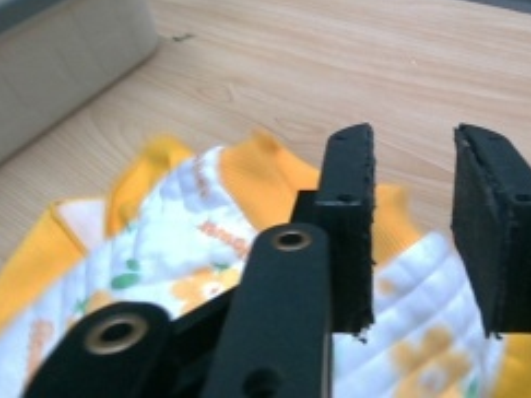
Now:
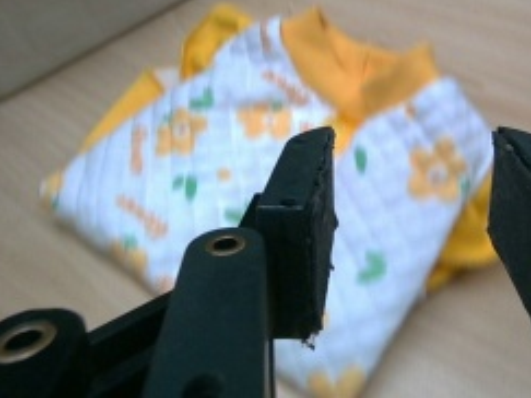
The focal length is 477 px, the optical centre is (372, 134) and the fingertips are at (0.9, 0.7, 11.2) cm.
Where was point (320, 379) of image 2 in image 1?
out of view
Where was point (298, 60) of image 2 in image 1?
[243, 199]
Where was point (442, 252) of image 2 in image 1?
out of view
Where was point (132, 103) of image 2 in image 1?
[35, 265]
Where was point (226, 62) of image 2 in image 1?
[157, 211]
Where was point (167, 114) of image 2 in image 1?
[81, 296]
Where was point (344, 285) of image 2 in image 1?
out of view
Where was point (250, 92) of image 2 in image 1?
[187, 254]
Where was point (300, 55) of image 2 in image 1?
[245, 193]
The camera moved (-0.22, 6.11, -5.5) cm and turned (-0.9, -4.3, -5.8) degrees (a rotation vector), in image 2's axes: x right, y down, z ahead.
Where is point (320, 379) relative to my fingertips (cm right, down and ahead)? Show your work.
Match in image 1: out of view, so can't triangulate
Estimated depth ≈ 17.9 cm
Right of the camera = (x - centre x) × depth / focal length = (320 - 372) × 17.9 / 477 = -2.0 cm
Down from the camera = (y - centre y) × depth / focal length = (379 - 134) × 17.9 / 477 = 9.2 cm
Offset = (right, down, depth) - fingertips = (-2.0, 9.2, 17.9) - (0.9, 0.7, 11.2) = (-2.9, 8.5, 6.7) cm
Between the fingers? no
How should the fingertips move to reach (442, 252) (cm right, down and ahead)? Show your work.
Match in image 1: out of view, so can't triangulate
Estimated depth ≈ 20.7 cm
Right of the camera = (x - centre x) × depth / focal length = (442 - 372) × 20.7 / 477 = 3.0 cm
Down from the camera = (y - centre y) × depth / focal length = (252 - 134) × 20.7 / 477 = 5.1 cm
Offset = (right, down, depth) - fingertips = (3.0, 5.1, 20.7) - (0.9, 0.7, 11.2) = (2.1, 4.4, 9.5) cm
Between the fingers? no
